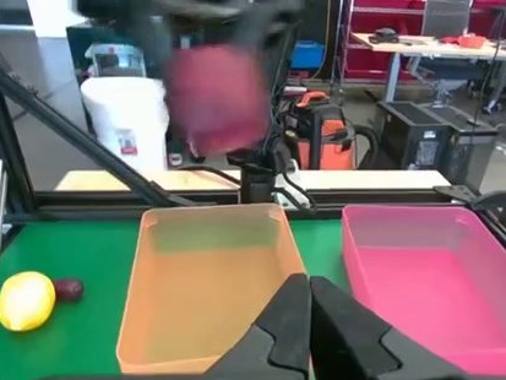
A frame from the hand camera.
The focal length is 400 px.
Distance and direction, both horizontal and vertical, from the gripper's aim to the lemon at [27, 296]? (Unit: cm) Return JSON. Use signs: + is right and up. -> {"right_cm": -26.9, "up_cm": -16.1}
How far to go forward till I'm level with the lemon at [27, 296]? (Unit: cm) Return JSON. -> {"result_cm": 26.5}
